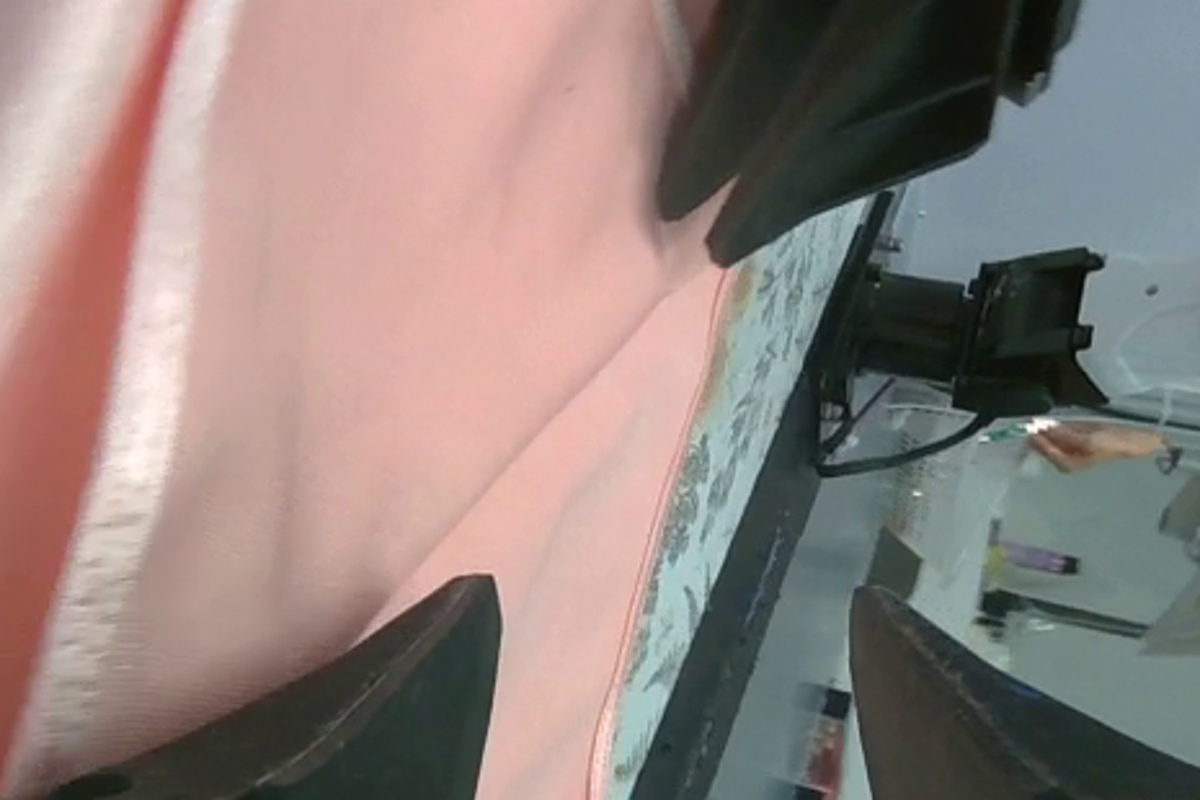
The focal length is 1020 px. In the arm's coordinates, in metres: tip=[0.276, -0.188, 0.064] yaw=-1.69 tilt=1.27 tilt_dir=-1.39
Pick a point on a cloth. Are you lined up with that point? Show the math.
Cloth: pixel (290, 308)
Where the gripper would land if it went straight down: (367, 539)
Error right in the picture ≈ -0.005 m
Error up in the picture ≈ 0.043 m
Picture right, in the arm's axes = (cos(yaw), sin(yaw)) = (cos(-1.69), sin(-1.69)) = (-0.119, -0.993)
Picture up, in the arm's axes = (-sin(yaw), cos(yaw)) = (0.993, -0.119)
Move = error right · picture right + error up · picture up = -0.005 · (-0.119, -0.993) + 0.043 · (0.993, -0.119) = (0.043, 0.000) m
Target = tip + move = (0.276, -0.188) + (0.043, 0.000) = (0.319, -0.188) m
Distance to move = √(0.043² + 0.000²) = 0.043 m
Lined up (within 0.02 m)? 0.043 ≥ 0.02, so no
